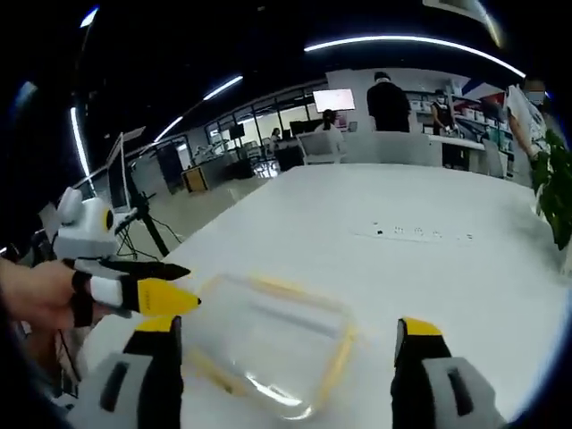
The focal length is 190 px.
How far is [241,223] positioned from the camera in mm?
521

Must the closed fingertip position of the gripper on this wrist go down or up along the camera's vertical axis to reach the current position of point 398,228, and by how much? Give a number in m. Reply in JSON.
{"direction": "up", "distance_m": 0.059}

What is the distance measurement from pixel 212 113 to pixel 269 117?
208.5 centimetres

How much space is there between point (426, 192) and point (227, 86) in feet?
15.656

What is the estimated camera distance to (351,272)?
27.7 centimetres

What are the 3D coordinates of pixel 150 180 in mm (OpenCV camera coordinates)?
(-4204, -1518, 4600)

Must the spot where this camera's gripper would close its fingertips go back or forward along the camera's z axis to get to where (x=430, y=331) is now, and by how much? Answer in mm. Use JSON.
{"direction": "back", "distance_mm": 62}

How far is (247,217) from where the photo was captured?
0.551 meters

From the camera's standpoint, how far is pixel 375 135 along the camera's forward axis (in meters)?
0.751

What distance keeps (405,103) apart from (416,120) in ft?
2.176

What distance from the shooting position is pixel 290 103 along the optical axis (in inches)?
179.24

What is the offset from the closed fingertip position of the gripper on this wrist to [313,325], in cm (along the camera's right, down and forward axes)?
(2.2, 6.4, 8.5)

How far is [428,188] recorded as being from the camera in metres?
0.471

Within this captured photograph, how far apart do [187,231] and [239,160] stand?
9.671 feet

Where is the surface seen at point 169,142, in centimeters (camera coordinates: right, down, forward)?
(-380.3, -284.3, 479.3)

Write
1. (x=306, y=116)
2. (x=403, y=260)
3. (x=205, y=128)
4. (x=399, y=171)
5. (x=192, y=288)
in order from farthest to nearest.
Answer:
(x=205, y=128), (x=306, y=116), (x=399, y=171), (x=192, y=288), (x=403, y=260)

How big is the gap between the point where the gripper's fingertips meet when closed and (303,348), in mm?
102

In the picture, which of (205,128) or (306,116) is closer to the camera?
(306,116)

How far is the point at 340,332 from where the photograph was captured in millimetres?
194

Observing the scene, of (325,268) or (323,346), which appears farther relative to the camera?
(325,268)

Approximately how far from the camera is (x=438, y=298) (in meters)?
0.181

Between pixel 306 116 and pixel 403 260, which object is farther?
pixel 306 116

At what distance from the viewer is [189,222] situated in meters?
2.856

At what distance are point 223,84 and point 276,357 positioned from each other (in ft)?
16.259

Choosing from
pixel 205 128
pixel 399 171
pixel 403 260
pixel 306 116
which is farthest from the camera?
pixel 205 128

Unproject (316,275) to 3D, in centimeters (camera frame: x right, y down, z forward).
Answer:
(4.8, 7.2, 28.9)

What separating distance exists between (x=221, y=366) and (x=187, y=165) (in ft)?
21.577
